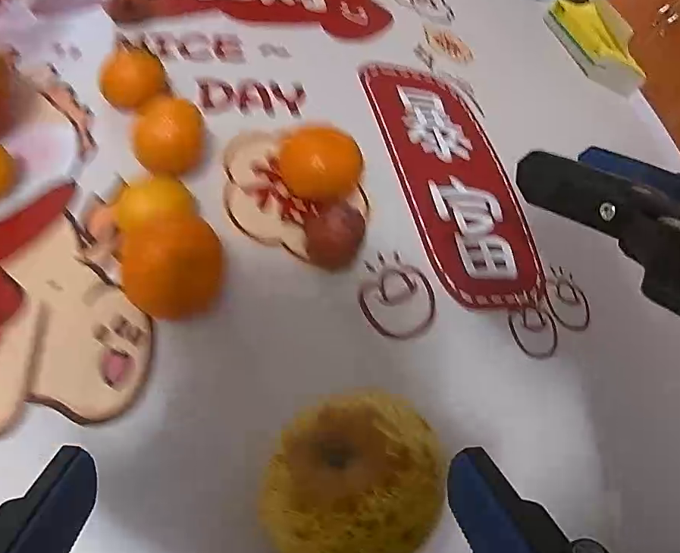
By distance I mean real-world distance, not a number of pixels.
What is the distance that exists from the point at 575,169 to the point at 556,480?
0.18 m

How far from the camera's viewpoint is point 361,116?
306 millimetres

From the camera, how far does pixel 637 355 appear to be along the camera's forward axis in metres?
0.30

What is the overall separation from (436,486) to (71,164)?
23.4cm

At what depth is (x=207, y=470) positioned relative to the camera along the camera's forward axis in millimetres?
172

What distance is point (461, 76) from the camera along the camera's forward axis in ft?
1.25

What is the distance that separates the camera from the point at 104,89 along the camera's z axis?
23.1 centimetres

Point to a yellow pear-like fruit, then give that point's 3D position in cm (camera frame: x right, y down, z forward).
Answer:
[351,485], at (0.5, 6.5, 13.7)

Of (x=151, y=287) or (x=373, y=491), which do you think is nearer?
(x=373, y=491)

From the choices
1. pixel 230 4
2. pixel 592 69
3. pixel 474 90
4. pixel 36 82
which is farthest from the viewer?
pixel 592 69

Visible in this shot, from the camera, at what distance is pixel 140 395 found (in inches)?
6.98

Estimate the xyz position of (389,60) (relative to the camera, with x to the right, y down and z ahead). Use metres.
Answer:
(0.045, -0.178, 0.355)

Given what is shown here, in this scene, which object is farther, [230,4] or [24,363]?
[230,4]

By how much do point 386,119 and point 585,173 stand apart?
20.3 cm

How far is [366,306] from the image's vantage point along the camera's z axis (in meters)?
0.23

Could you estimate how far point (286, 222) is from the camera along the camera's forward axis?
0.24m

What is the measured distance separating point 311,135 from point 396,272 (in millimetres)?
85

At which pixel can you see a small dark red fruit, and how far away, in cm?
[334, 233], 21.7 cm

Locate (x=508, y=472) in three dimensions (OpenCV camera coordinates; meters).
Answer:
(0.091, 0.098, 0.217)
